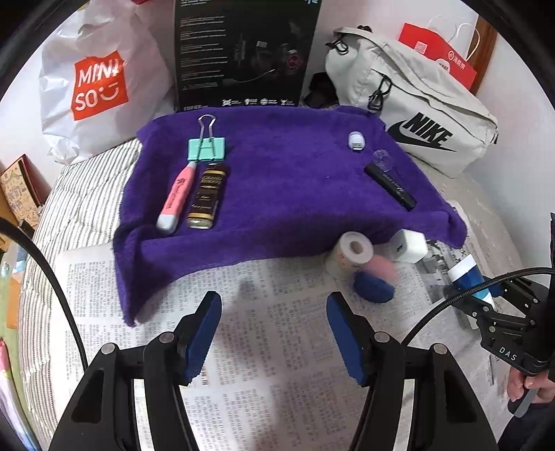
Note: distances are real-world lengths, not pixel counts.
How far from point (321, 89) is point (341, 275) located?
38.4 centimetres

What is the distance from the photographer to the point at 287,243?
15.2cm

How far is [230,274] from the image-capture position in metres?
0.161

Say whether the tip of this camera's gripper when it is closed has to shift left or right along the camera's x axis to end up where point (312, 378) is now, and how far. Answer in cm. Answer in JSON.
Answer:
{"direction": "right", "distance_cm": 2.7}

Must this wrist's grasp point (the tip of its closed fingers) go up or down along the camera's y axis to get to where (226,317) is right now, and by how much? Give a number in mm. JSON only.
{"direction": "down", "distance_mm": 20}

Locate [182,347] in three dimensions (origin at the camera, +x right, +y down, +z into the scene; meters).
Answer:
(-0.035, 0.040, 0.068)

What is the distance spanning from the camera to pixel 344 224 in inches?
6.04

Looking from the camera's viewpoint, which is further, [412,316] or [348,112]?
[348,112]

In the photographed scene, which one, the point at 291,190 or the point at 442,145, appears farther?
the point at 442,145

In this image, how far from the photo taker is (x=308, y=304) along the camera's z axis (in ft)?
0.511

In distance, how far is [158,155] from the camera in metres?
0.195

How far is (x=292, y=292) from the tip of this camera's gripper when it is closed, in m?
0.032

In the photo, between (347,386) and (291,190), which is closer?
(347,386)

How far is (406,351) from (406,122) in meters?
0.347

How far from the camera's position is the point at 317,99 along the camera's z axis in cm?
34.5

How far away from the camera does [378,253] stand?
0.188 m

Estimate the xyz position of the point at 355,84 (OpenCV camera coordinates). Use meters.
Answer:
(0.131, -0.252, 0.257)

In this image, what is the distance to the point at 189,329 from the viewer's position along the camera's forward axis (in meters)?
0.079

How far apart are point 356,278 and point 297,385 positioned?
0.093 m

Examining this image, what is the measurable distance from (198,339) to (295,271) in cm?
10.5

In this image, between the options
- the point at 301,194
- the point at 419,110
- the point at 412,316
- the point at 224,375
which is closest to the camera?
the point at 224,375

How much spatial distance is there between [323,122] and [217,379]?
1.078ft

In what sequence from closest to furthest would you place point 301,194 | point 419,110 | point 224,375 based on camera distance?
point 224,375 → point 301,194 → point 419,110

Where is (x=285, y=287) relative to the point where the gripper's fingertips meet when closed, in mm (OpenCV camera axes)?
(9, 1, 31)

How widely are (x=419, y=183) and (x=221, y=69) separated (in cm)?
32.5

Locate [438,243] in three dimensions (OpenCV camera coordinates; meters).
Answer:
(0.204, 0.003, 0.207)

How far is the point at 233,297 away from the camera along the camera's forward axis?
152mm
